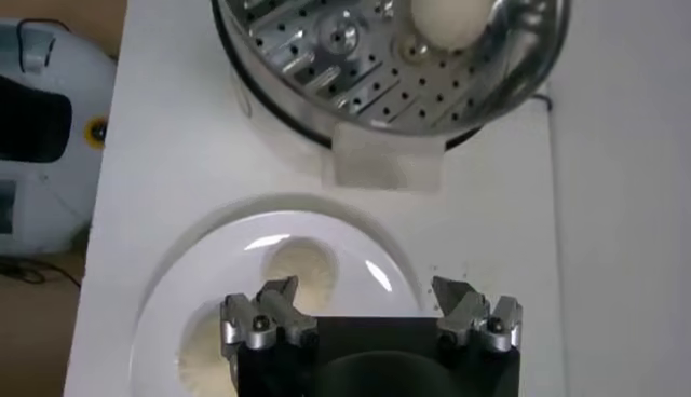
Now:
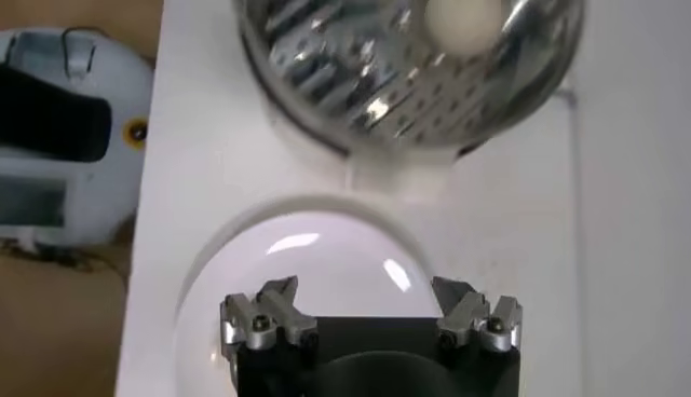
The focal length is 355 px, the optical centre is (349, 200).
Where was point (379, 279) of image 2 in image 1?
[362, 282]
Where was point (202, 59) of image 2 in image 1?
[172, 48]
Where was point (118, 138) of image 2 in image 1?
[77, 138]
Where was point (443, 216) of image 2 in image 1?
[424, 217]
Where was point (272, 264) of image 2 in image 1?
[245, 266]
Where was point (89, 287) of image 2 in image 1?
[39, 300]
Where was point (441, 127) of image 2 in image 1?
[427, 119]
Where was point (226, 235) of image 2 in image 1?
[194, 236]
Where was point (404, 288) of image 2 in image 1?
[385, 292]
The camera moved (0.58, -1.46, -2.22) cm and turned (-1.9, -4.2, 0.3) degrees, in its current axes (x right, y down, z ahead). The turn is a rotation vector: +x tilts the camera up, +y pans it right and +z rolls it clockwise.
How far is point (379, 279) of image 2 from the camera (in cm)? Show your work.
Match in image 1: (362, 282)
Lens distortion: small
Without the rotation = (362, 282) rotated by (1.9, 4.2, -0.3) degrees = (388, 270)
Disparity in x = 388 - 379 = 9 px, too small to triangulate
Estimated depth: about 45.2 cm
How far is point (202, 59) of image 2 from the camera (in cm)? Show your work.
Match in image 1: (172, 48)
Lens distortion: small
Without the rotation = (172, 48) rotated by (1.9, 4.2, -0.3) degrees = (200, 40)
Disparity in y = 40 - 59 = -19 px
Pixels from centre = 40 - 200 = -160 px
Depth = (focal length * move down - pixels from centre * move ahead) / disparity = (355 * (-1.46) - (-160) * (-2.22)) / (-19) = (-518.3 - 355.2) / (-19) = -873.5 / (-19) = 46.0 cm
